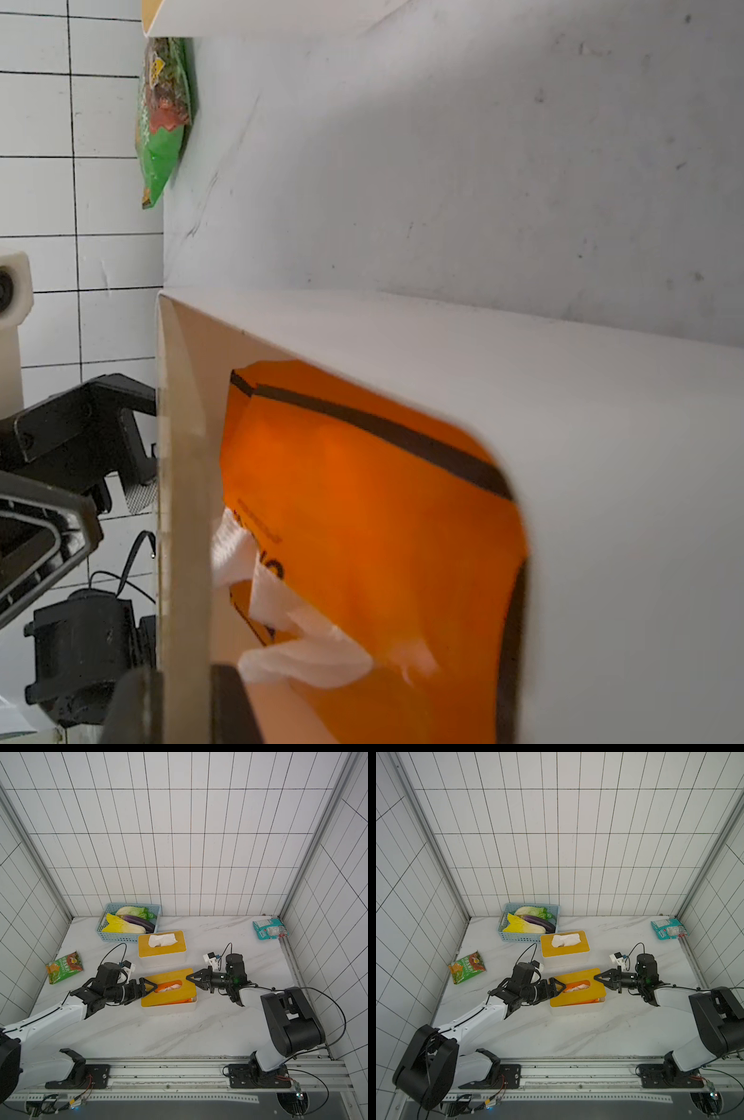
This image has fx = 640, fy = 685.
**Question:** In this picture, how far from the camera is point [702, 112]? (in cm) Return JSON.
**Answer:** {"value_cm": 16.5}

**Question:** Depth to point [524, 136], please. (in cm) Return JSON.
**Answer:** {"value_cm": 21.1}

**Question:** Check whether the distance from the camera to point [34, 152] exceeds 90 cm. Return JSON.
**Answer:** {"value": false}

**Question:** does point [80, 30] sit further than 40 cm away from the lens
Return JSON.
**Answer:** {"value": true}

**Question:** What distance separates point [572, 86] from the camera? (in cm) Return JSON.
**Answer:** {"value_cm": 19.5}

